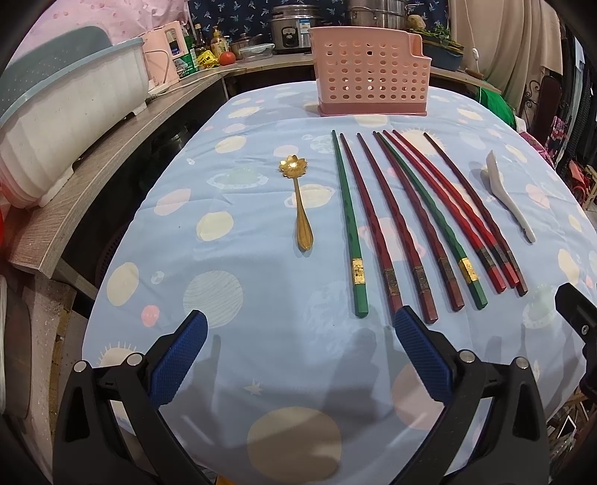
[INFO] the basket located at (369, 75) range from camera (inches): 9.9
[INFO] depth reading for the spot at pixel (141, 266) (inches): 7.0
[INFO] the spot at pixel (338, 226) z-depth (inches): 7.0
